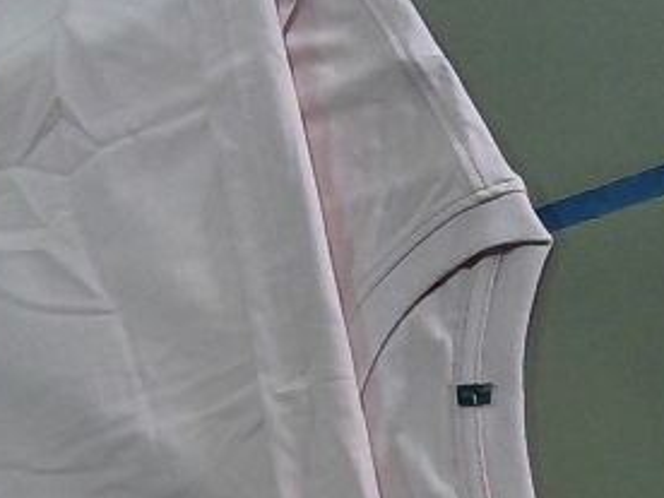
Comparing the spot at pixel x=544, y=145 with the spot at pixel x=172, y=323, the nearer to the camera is the spot at pixel x=544, y=145.
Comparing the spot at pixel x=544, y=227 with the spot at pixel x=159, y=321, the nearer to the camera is the spot at pixel x=544, y=227.
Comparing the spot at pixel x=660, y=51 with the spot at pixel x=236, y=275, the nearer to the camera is the spot at pixel x=660, y=51.
